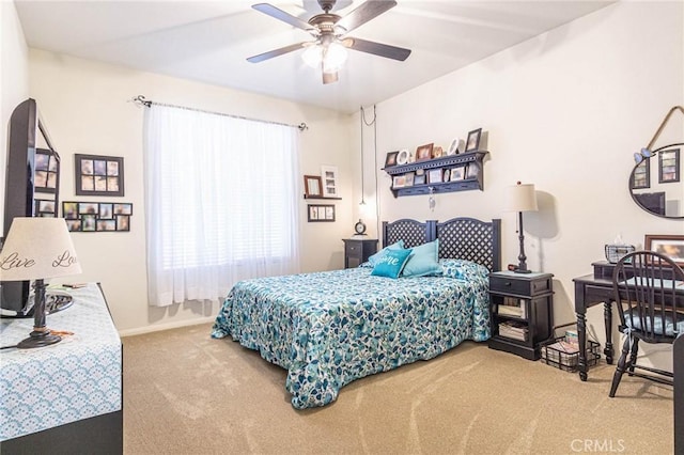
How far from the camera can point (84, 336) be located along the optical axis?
155cm

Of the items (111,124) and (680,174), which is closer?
(680,174)

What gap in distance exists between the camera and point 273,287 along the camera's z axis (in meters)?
3.25

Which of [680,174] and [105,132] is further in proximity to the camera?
[105,132]

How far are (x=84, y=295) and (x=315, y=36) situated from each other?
2381 millimetres

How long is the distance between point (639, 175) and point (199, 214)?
408 cm

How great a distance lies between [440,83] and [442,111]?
319 mm

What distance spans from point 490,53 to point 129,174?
3878mm

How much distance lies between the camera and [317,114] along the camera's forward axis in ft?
17.4

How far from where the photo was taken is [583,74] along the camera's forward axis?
10.3 ft

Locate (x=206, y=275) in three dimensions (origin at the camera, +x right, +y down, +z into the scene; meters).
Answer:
(-1.54, 0.54, 4.31)

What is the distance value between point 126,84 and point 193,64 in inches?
29.8

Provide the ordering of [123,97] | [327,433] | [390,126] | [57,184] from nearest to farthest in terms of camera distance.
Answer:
1. [327,433]
2. [57,184]
3. [123,97]
4. [390,126]

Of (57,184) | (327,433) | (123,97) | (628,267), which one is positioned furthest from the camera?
(123,97)

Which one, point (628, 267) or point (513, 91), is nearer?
point (628, 267)

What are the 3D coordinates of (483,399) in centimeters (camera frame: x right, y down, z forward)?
(90, 110, 241)

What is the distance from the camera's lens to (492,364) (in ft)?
9.80

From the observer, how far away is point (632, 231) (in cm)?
286

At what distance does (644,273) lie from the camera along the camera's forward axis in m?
2.35

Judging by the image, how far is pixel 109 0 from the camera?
9.08 ft

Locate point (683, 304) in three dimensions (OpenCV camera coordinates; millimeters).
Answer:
(1990, 452, 2209)

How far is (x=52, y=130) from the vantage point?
3566 mm

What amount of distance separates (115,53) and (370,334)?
3518mm
